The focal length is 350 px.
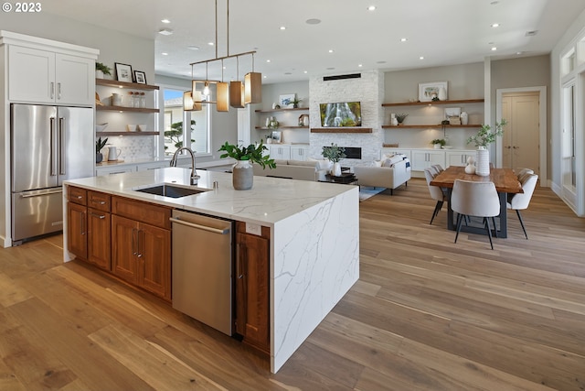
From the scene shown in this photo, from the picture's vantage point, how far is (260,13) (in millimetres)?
5262

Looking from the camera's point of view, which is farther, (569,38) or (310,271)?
(569,38)

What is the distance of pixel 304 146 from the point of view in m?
12.3

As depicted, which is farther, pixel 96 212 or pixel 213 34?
pixel 213 34

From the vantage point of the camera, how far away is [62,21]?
16.9ft

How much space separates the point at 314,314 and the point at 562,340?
5.33ft

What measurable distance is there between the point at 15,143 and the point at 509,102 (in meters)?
11.0

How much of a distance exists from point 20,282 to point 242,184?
228cm

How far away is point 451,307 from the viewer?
2732 mm

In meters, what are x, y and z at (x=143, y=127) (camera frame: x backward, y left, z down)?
(-6.29, 2.69, -1.23)

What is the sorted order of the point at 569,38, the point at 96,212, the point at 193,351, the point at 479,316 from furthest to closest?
the point at 569,38
the point at 96,212
the point at 479,316
the point at 193,351

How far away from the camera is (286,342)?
6.82 feet

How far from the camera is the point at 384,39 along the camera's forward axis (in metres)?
6.91

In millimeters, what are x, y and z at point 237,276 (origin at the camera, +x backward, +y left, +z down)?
(-2135, 341, 496)

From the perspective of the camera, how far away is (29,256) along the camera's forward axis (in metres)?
3.89

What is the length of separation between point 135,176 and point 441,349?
11.0 feet

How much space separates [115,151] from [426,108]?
332 inches

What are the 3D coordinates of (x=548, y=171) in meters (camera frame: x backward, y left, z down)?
(-8.48, -6.27, -0.58)

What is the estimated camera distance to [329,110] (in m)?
11.2

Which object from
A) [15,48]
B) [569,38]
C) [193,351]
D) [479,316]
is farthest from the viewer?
[569,38]

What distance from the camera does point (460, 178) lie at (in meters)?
4.91

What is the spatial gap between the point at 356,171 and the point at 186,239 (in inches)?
241

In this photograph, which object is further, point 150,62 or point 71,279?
point 150,62
